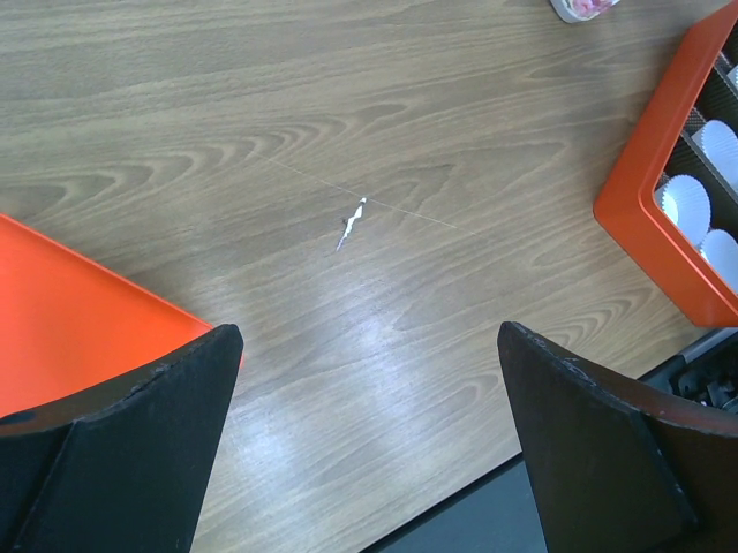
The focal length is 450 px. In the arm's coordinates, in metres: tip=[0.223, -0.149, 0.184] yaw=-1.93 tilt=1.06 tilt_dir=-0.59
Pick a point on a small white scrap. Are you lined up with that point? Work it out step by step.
Small white scrap: pixel (360, 210)
Where the gripper would land if lowered vertically: (275, 338)
Gap right in the image ~ 0.062 m
Gap up in the image ~ 0.097 m
Image right, in the arm's axes = (cos(yaw), sin(yaw)) = (cos(-1.93), sin(-1.93)) = (-0.352, -0.936)
Image up, in the arm's axes = (-sin(yaw), cos(yaw)) = (0.936, -0.352)
Move = gap right * image right + gap up * image up = 0.062 * (-0.352, -0.936) + 0.097 * (0.936, -0.352) = (0.069, -0.092) m
Target = tip + move = (0.223, -0.149) + (0.069, -0.092) = (0.292, -0.241) m
Distance to move = sqrt(0.069**2 + (-0.092)**2) = 0.115 m
Lined up (within 0.02 m)? 0.115 >= 0.02, so no
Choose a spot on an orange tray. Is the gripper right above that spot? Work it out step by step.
Orange tray: pixel (81, 325)
Where the gripper would land if lowered vertically: (275, 338)
Gap right in the image ~ -0.117 m
Gap up in the image ~ 0.008 m
Image right, in the arm's axes = (cos(yaw), sin(yaw)) = (cos(-1.93), sin(-1.93)) = (-0.352, -0.936)
Image up, in the arm's axes = (-sin(yaw), cos(yaw)) = (0.936, -0.352)
Move = gap right * image right + gap up * image up = -0.117 * (-0.352, -0.936) + 0.008 * (0.936, -0.352) = (0.049, 0.107) m
Target = tip + move = (0.223, -0.149) + (0.049, 0.107) = (0.272, -0.042) m
Distance to move = sqrt(0.049**2 + 0.107**2) = 0.118 m
Lined up (within 0.02 m)? 0.118 >= 0.02, so no
